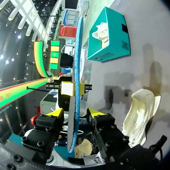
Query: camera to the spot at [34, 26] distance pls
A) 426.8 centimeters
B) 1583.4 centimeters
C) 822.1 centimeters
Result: A
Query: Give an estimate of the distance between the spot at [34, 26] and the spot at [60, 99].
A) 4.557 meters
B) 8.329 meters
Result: B
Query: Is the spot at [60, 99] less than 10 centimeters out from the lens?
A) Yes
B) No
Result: B
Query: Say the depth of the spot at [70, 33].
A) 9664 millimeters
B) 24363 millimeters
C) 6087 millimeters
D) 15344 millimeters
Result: C
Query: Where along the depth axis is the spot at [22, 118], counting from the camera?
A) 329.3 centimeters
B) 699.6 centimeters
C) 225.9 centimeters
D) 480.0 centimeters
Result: D
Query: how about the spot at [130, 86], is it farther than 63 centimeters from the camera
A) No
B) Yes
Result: A
